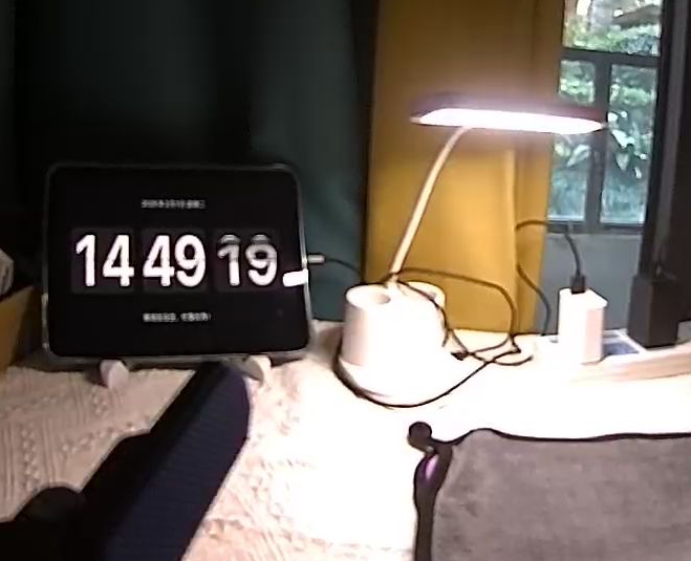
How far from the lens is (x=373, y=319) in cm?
56.7

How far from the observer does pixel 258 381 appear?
0.569m

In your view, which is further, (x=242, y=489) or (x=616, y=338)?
(x=616, y=338)

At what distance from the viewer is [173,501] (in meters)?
0.094

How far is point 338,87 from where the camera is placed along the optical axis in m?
0.590

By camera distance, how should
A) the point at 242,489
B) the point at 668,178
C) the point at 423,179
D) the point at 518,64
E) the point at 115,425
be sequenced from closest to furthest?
the point at 242,489 → the point at 115,425 → the point at 518,64 → the point at 423,179 → the point at 668,178

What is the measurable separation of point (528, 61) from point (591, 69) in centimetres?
167.2

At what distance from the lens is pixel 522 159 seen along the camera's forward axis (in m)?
0.561

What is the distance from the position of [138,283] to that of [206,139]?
0.157m

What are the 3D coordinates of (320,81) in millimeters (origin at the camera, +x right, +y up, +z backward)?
(-28, 186, -589)

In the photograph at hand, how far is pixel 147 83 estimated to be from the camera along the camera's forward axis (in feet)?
1.949

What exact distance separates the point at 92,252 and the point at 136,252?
0.139ft

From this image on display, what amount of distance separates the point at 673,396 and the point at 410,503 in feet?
0.921

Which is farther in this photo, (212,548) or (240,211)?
(240,211)

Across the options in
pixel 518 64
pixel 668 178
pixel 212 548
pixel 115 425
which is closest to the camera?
pixel 212 548

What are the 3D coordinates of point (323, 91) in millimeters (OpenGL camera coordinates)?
(-24, 177, -593)

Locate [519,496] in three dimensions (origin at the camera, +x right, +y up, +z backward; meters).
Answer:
(0.106, -0.143, -0.393)

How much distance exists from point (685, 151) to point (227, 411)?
710 millimetres

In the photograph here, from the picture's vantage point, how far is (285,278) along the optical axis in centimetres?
60.6

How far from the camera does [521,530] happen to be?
1.178 feet

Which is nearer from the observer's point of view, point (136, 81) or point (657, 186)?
point (136, 81)

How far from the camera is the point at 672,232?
2.275 ft

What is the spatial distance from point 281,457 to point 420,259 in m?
0.245
